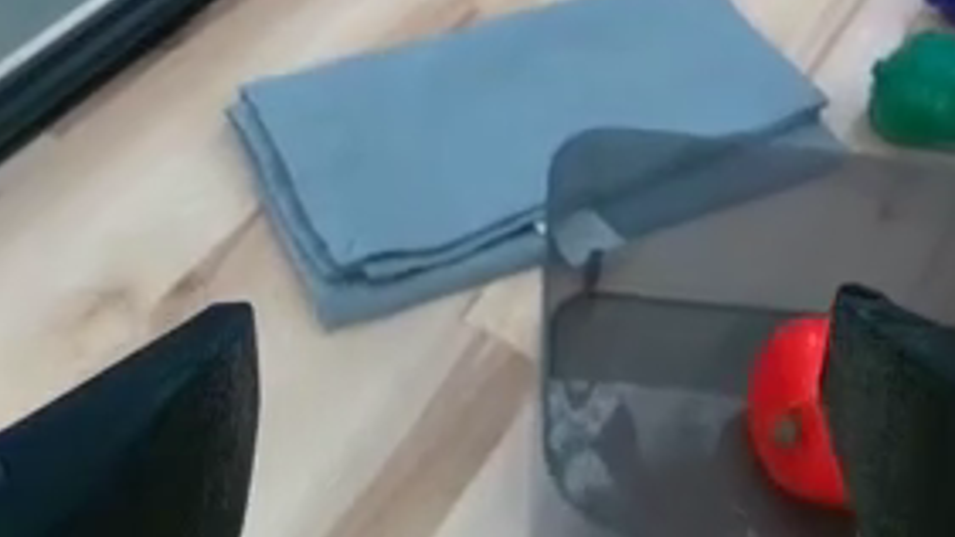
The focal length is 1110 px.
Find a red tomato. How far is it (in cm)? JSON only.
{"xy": [786, 426], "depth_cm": 34.1}
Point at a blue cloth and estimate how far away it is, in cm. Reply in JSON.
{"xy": [402, 141], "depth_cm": 44.6}
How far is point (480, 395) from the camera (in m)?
0.386
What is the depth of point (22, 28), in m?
1.748
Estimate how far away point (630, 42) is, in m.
0.495
